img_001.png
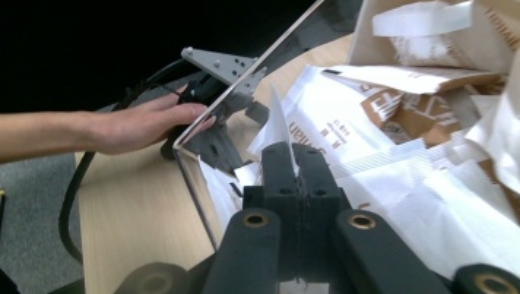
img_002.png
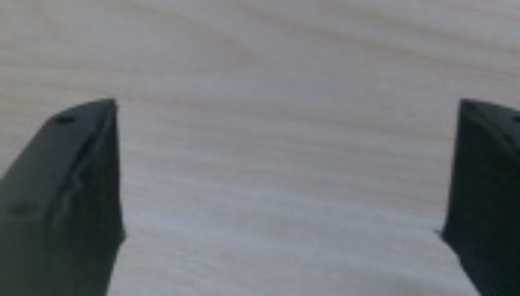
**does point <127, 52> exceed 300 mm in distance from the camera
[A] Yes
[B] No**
B

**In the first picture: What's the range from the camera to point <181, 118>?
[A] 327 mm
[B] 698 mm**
A

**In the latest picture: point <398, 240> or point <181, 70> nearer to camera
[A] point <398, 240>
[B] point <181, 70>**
A

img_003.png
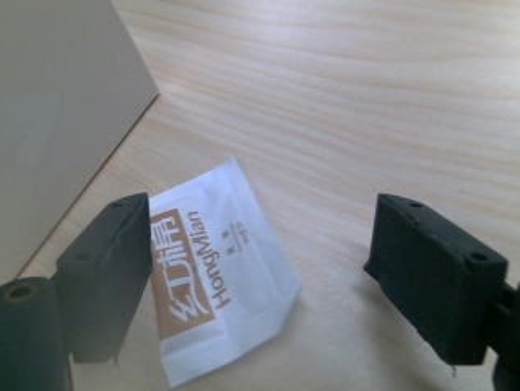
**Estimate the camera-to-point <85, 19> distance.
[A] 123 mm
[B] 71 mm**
A

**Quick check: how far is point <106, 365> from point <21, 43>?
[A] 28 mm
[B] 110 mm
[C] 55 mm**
B

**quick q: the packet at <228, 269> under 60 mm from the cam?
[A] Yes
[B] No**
B

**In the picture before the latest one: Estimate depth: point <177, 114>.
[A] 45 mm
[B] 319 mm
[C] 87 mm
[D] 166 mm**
D

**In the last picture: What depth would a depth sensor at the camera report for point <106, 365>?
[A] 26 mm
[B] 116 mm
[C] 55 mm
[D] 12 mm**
B

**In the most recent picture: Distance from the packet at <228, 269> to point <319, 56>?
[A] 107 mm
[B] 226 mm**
A

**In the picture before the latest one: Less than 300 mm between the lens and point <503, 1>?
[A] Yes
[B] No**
A

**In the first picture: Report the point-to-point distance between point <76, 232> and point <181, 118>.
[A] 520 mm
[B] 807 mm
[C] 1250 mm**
A

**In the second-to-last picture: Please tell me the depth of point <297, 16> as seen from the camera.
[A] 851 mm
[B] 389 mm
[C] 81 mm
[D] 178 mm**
D

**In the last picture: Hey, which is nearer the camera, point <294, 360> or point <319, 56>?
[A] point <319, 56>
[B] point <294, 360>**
B

